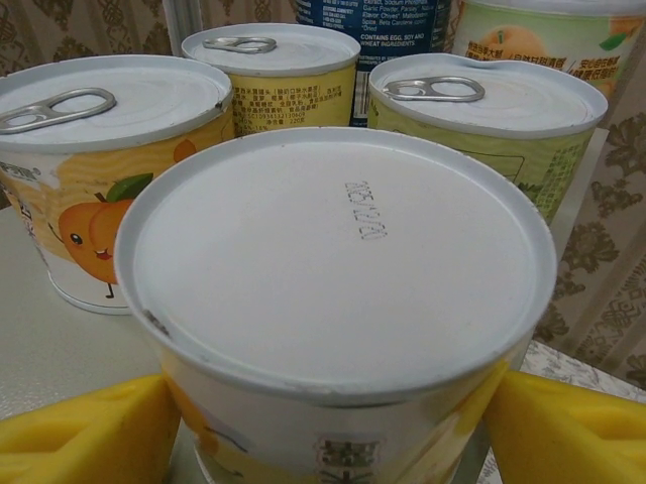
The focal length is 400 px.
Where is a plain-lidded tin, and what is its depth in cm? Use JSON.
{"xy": [333, 282], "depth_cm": 5.8}
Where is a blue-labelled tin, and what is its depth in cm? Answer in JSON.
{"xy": [372, 20], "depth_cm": 18.4}
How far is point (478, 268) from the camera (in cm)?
6.0
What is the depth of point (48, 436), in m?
0.070
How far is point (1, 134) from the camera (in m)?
0.101
